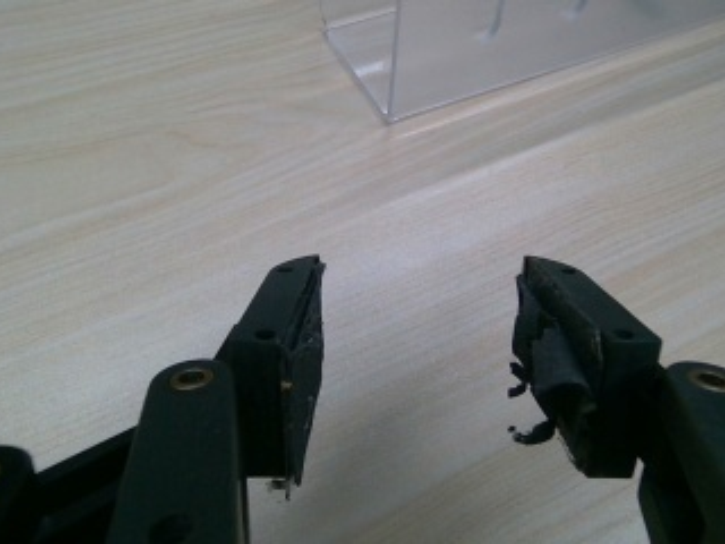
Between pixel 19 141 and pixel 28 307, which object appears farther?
pixel 19 141

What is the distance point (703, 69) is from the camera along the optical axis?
0.714 feet

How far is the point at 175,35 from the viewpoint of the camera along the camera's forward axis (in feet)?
0.73

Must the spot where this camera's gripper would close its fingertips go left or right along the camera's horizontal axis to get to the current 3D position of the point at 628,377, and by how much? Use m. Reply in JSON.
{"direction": "right", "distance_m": 0.025}

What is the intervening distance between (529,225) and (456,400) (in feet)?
0.23

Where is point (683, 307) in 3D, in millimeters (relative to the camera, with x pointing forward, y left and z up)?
(157, -106, -12)

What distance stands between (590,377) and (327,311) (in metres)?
0.09

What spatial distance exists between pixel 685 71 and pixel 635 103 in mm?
37

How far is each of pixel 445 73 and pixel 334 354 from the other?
5.10 inches

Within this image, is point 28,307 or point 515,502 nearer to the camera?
point 515,502

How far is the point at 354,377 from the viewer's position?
0.14 m

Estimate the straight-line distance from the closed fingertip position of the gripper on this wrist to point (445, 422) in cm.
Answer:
4.4

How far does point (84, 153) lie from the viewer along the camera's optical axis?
0.19m

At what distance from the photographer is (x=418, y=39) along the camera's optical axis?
0.20m

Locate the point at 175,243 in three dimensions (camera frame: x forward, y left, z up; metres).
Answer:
(0.166, 0.062, 0.009)

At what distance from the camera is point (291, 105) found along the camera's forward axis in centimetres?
20.1

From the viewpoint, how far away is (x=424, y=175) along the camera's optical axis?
183mm

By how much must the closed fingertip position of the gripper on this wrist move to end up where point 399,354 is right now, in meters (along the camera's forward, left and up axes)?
(0.035, 0.003, -0.017)

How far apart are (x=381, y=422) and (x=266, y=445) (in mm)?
65

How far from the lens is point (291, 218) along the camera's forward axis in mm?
172

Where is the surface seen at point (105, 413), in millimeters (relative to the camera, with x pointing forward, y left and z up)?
(138, 71, -39)

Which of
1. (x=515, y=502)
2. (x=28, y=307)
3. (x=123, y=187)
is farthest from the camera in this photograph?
(x=123, y=187)

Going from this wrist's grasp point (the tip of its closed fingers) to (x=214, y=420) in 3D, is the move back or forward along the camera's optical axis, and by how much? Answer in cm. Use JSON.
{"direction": "back", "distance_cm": 5.1}

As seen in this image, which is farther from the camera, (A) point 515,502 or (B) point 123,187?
(B) point 123,187

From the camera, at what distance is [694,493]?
54 millimetres

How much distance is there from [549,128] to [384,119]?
68 millimetres

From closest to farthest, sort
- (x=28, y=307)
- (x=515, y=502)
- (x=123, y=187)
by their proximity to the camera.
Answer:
1. (x=515, y=502)
2. (x=28, y=307)
3. (x=123, y=187)
